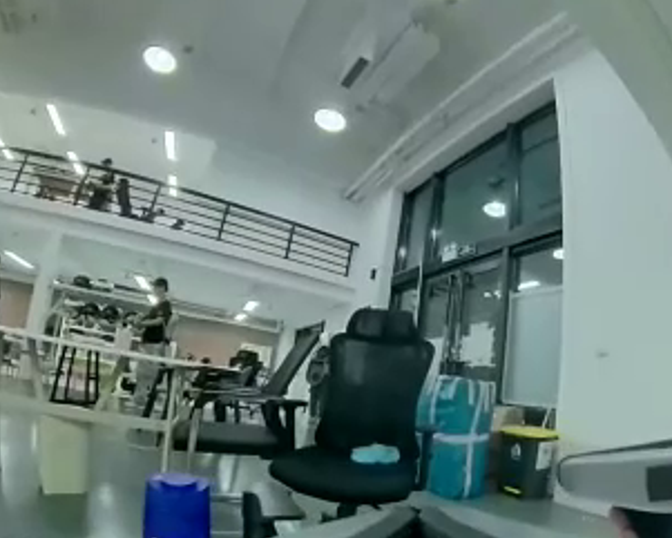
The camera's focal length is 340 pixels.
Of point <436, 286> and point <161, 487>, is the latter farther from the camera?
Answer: no
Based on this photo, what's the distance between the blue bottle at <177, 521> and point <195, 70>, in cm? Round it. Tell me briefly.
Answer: The real-world distance between the blue bottle at <177, 521> and point <195, 70> is approximately 651 centimetres.
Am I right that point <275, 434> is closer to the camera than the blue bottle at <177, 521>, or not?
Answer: no
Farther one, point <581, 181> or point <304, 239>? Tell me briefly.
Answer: Between point <581, 181> and point <304, 239>, the object deeper in the scene is point <304, 239>.
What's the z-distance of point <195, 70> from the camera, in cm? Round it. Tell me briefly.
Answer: From where the picture was taken, point <195, 70> is about 529 centimetres away.
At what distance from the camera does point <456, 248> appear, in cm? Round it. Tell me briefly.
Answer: The z-distance from the camera to point <456, 248> is 436 centimetres.
